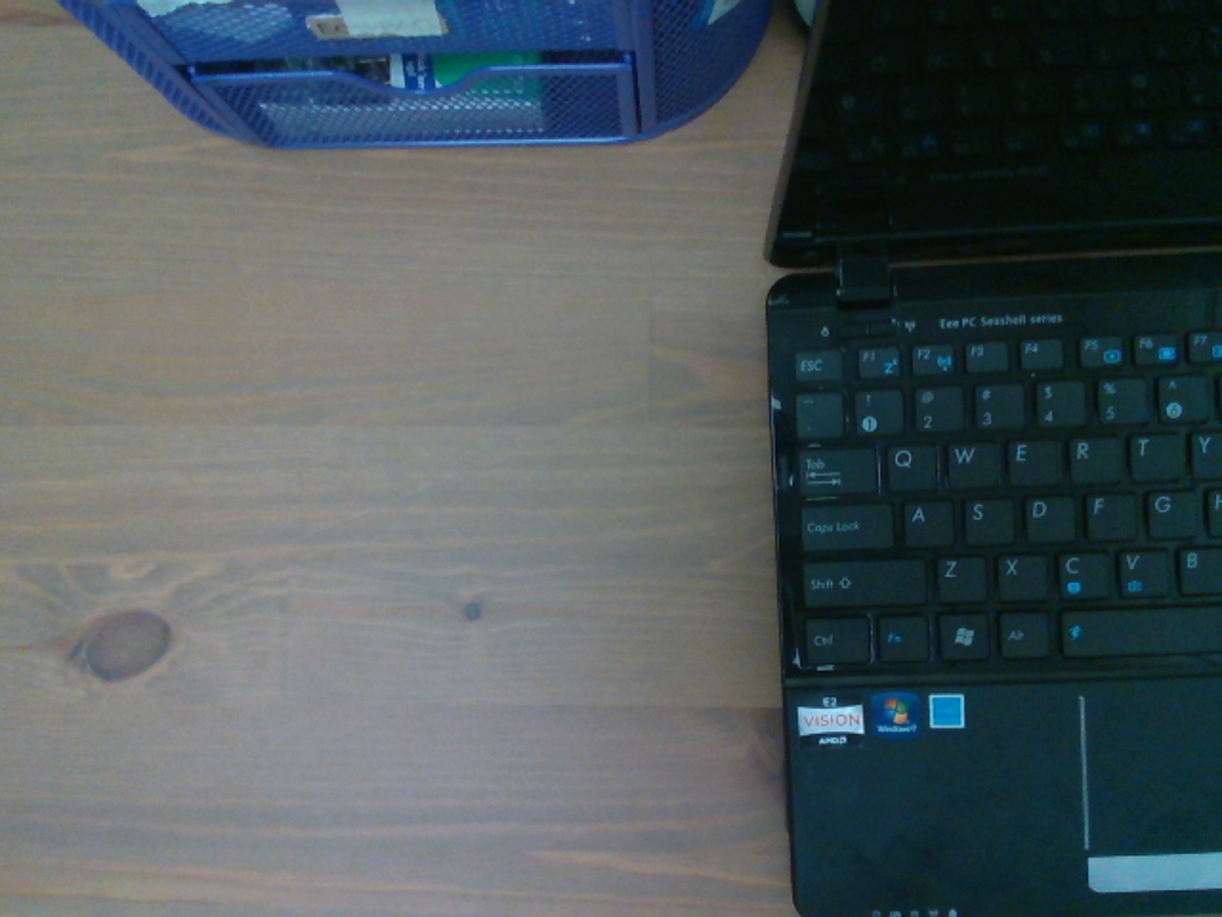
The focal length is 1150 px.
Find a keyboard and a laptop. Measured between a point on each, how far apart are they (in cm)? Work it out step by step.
Keyboard: pixel (999, 469), depth ≈ 34.8 cm
Laptop: pixel (995, 358), depth ≈ 35.1 cm
Offset in the image plane ≈ 3.3 cm
Depth offset = 35.1 - 34.8 = 0.3 cm
Straight-line distance = sqrt(offset in the image plane^2 + depth offset^2) = sqrt(3.3^2 + 0.3^2) = 3.3 cm
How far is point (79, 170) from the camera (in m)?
0.392
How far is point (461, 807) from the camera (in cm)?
37.5
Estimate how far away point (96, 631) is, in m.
0.383
